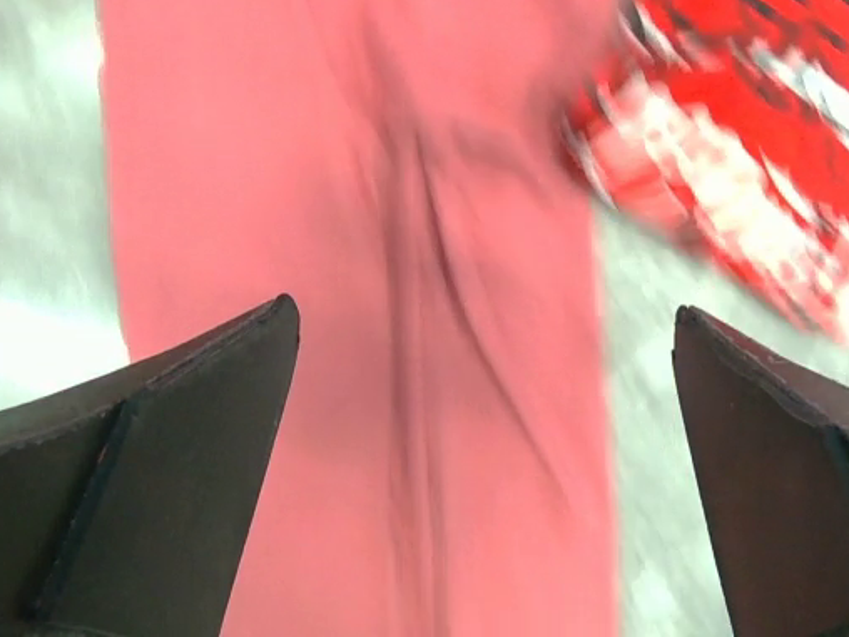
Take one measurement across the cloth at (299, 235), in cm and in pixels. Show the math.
Real size ≈ 22.6 cm
Edge pixels: (114, 235), (590, 235)
Size in pixels = 590 - 114 = 476 px
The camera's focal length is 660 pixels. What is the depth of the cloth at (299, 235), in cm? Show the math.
Distance = focal length × real size / size in pixels = 660 × 22.6 / 476 = 31.3 cm
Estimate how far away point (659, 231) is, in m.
0.37
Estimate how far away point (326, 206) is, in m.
0.30
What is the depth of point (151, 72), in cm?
27.3
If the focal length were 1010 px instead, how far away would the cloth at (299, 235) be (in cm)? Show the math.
Distance = focal length × real size / size in pixels = 1010 × 22.6 / 476 = 48.0 cm
